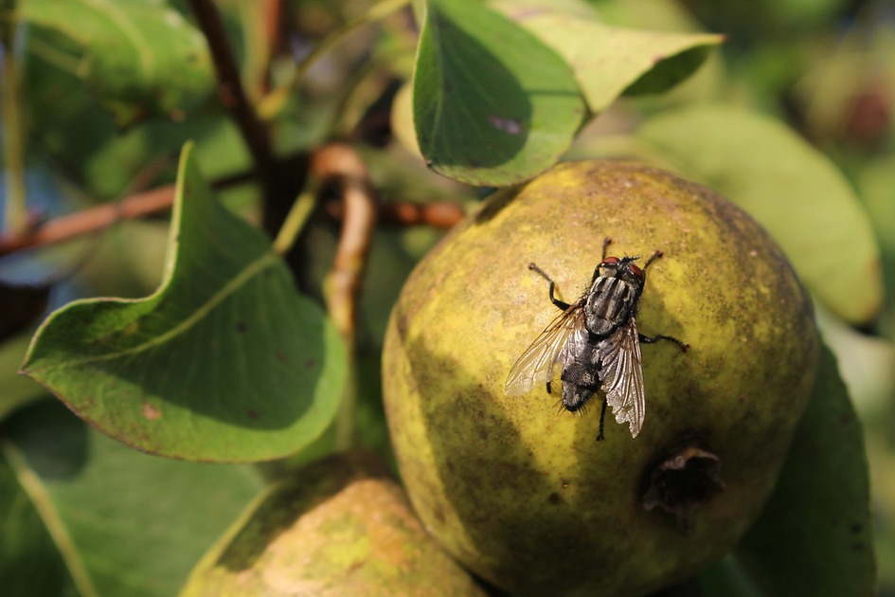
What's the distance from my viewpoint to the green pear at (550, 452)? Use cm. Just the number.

14.9

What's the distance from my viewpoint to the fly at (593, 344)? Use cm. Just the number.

14.9

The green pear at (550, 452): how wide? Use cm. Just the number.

4.0

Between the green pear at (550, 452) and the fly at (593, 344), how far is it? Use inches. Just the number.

0.4

